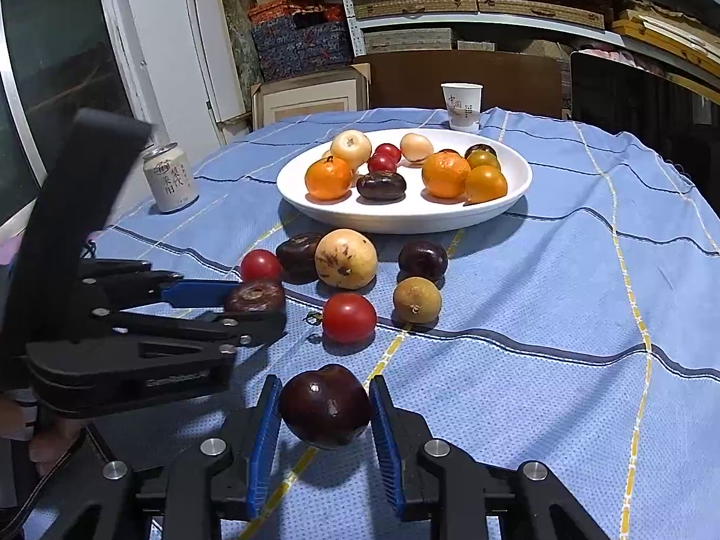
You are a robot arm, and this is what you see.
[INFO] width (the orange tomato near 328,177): 46 millimeters
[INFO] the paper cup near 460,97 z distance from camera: 446 millimeters
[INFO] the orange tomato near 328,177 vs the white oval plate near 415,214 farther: the orange tomato
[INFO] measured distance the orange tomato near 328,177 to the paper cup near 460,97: 348 millimeters
